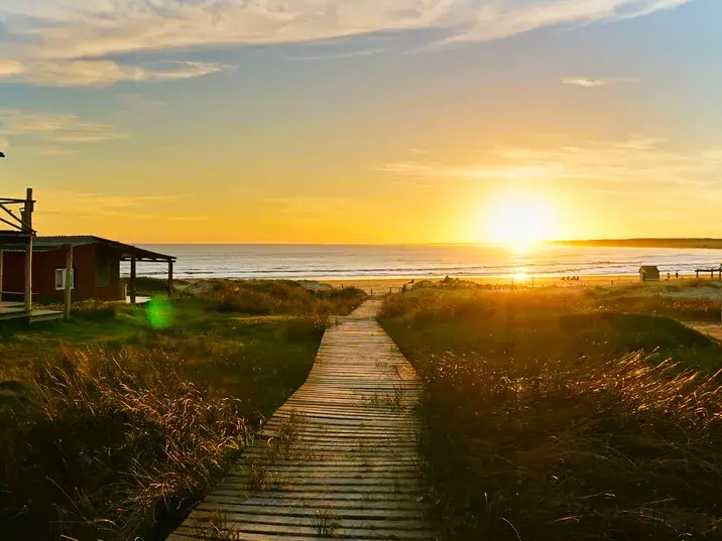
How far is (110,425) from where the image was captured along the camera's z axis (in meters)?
9.66

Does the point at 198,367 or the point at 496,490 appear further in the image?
the point at 198,367

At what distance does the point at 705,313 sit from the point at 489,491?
32.1m

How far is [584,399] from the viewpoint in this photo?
956 cm

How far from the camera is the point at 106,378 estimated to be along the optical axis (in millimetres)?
11434

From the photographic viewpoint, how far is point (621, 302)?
40151 mm

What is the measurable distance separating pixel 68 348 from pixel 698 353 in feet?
52.1

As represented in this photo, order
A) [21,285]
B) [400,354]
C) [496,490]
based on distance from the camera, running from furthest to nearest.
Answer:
[21,285]
[400,354]
[496,490]

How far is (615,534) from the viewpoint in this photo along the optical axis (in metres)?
6.40

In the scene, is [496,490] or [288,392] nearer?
[496,490]

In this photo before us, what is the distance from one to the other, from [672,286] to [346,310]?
31.9 m

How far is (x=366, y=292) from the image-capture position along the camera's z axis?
51.5m

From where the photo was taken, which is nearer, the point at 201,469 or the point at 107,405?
the point at 201,469

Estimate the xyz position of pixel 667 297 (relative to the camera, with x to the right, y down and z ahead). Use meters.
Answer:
(18.75, 1.69, 42.82)

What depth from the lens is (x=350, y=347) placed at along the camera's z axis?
19.0 meters

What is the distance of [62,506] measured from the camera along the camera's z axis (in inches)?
318

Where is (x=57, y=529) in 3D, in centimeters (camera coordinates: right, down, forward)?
(-352, 302, 754)

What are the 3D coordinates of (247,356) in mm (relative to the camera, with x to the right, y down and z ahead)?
(-2846, 2150, 16616)

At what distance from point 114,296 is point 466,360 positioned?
25.4 m

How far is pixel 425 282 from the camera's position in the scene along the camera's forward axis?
57.9 m

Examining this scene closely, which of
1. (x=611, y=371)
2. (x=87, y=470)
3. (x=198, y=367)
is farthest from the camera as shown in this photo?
(x=198, y=367)

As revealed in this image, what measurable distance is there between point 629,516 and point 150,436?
6094mm

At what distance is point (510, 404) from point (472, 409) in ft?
1.75
